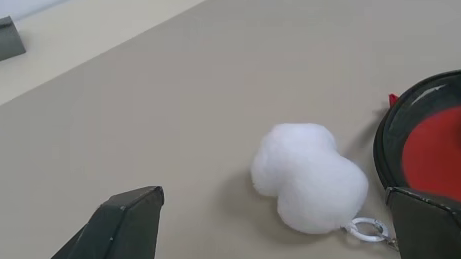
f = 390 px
From the lens, the white pom-pom is about 8 in away.
